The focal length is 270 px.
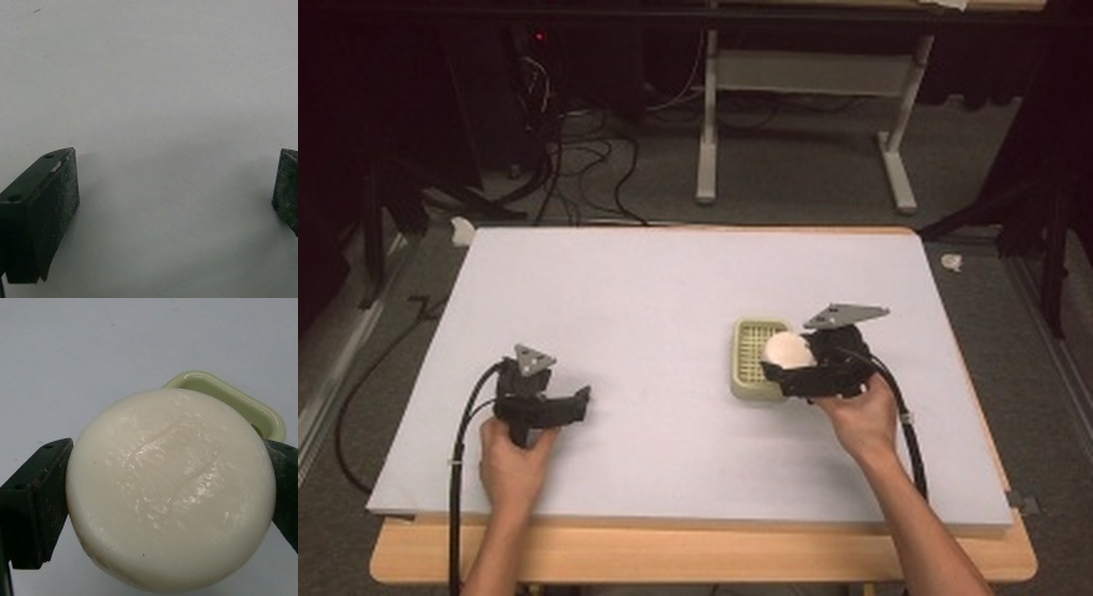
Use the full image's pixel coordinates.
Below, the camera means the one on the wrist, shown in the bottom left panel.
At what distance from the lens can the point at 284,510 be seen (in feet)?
0.28

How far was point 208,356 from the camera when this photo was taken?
0.25 metres

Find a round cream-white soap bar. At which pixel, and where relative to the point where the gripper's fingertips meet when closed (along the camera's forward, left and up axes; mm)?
(171,487), offset (-40, 0, -4)

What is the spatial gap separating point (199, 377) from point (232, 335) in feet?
0.34

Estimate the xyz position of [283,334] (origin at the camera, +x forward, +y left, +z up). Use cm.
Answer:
(26.3, -13.0, 10.9)

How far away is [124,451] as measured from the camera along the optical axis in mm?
78

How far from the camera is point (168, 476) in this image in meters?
0.07

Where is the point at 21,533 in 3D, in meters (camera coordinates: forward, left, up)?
(0.067, 0.032, -0.022)

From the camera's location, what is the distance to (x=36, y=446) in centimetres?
20.7

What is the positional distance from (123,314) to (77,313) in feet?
0.17

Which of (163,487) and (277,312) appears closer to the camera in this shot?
(163,487)

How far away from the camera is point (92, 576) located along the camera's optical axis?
156 mm

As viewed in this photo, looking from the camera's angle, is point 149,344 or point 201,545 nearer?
point 201,545

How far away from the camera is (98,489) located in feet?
0.24

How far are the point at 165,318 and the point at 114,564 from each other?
0.905 ft

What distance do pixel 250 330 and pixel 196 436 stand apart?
0.24 metres

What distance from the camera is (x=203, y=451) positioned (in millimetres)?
77
